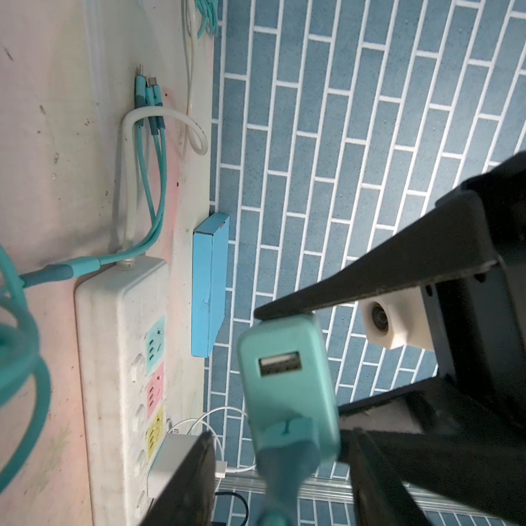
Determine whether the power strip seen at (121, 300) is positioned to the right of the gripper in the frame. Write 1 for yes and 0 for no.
0
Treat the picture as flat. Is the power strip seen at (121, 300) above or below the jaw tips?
Above.
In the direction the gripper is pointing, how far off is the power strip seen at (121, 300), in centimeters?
9.0 centimeters.
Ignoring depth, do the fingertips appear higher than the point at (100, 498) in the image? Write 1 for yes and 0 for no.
1.
